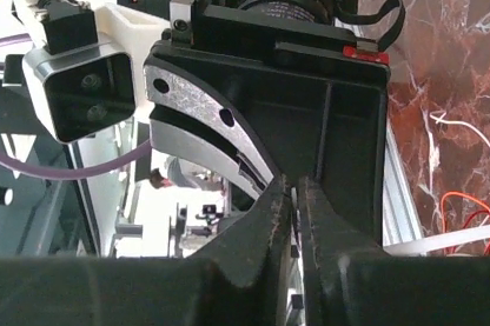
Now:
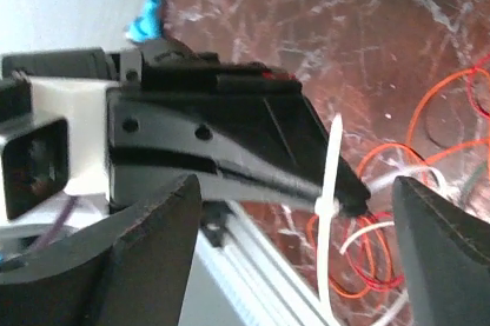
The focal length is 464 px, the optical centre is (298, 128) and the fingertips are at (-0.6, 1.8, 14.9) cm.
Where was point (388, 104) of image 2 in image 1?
out of view
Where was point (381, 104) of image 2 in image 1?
out of view
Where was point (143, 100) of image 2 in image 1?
[175, 61]
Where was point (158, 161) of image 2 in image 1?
[191, 128]
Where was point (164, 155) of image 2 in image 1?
[196, 124]
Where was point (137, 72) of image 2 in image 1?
[185, 22]
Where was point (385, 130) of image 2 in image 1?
out of view
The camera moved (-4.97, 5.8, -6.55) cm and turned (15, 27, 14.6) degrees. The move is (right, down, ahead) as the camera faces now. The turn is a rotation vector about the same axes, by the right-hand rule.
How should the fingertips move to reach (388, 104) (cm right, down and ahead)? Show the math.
Same point in image 1: out of view, so can't triangulate
Depth by eye ≈ 38.2 cm
Right of the camera = (x - centre x) * depth / focal length = (388 - 298) * 38.2 / 464 = 7.4 cm
Down from the camera = (y - centre y) * depth / focal length = (104 - 128) * 38.2 / 464 = -2.0 cm
Offset = (right, down, depth) - fingertips = (7.4, -2.0, 38.2) - (-0.6, 1.8, 14.9) = (8.0, -3.8, 23.3) cm
Is that point where the fingertips would close? no
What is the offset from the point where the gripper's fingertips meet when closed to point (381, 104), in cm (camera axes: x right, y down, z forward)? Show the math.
Same point in image 1: out of view, so can't triangulate
Depth by eye ≈ 38.8 cm
Right of the camera = (x - centre x) * depth / focal length = (381 - 298) * 38.8 / 464 = 6.9 cm
Down from the camera = (y - centre y) * depth / focal length = (104 - 128) * 38.8 / 464 = -2.0 cm
Offset = (right, down, depth) - fingertips = (6.9, -2.0, 38.8) - (-0.6, 1.8, 14.9) = (7.5, -3.8, 23.9) cm
Is that point where the fingertips would close? no
